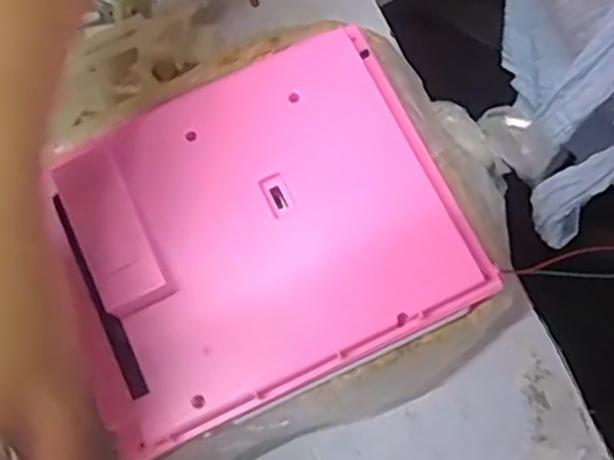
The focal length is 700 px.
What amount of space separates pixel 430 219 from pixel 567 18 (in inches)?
3.96

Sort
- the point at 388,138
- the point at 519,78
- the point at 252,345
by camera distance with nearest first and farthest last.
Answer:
the point at 252,345 → the point at 388,138 → the point at 519,78

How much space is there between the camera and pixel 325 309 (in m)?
0.265

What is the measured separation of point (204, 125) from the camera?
0.286m

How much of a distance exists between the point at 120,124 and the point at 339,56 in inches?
3.80

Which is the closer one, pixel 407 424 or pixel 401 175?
pixel 401 175

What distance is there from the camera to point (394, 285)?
266 mm

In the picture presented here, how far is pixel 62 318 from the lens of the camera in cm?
18.8

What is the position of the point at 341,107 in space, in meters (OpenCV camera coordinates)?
(0.014, -0.050, 0.289)

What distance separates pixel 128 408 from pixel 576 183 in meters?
0.203

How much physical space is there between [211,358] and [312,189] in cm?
7.6

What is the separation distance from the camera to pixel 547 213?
326 millimetres

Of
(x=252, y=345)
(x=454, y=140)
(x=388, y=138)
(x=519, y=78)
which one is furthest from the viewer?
(x=519, y=78)

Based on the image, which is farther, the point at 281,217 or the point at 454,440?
the point at 454,440

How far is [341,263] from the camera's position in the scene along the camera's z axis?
269 millimetres

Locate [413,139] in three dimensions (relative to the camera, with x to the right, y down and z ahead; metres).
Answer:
(0.043, -0.037, 0.289)

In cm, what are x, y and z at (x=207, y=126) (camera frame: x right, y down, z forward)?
(-4.0, -4.2, 28.5)

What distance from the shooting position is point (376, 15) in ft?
1.181

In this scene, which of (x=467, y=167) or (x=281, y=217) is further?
(x=467, y=167)

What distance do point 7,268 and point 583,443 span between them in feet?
0.820

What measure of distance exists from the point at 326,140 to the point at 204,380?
0.106 m

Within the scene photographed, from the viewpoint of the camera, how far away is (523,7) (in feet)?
1.225

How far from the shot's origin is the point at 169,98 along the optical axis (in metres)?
0.298
